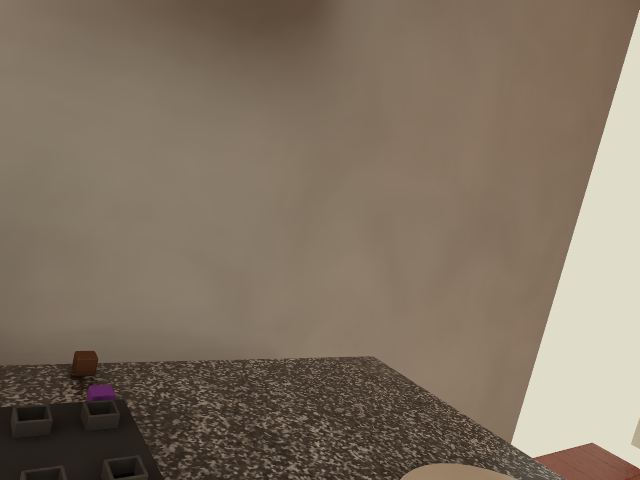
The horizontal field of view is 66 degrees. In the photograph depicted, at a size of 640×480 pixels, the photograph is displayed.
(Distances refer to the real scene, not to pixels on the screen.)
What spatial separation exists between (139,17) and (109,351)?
0.659 meters

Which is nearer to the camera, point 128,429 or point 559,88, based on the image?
point 128,429

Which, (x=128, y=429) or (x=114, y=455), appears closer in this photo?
(x=114, y=455)

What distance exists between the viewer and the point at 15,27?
0.812m

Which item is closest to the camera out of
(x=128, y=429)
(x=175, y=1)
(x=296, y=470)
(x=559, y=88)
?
(x=128, y=429)

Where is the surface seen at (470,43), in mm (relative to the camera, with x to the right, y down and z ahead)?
(428, -559, 1403)

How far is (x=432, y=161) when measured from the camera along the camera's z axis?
1.424m

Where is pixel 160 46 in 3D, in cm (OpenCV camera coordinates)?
(-30.5, -37.0, 94.3)

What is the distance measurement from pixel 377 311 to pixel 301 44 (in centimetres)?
75.6

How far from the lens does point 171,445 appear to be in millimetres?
539

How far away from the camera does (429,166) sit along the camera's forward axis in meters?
1.422

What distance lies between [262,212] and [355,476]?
0.697 metres

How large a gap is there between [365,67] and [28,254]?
850mm

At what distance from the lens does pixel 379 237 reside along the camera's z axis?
1375 millimetres

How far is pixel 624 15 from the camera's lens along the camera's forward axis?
5.944ft

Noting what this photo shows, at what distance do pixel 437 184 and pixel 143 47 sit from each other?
2.902ft

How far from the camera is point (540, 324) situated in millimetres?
1973

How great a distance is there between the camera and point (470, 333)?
67.71 inches

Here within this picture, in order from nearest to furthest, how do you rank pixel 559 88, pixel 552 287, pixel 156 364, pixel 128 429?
pixel 128 429
pixel 156 364
pixel 559 88
pixel 552 287

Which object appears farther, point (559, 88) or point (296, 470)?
point (559, 88)

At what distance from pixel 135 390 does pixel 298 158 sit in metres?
0.685

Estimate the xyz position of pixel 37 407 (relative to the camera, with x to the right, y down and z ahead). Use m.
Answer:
(-0.269, 0.159, 0.469)

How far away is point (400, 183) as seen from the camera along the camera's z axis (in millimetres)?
1373
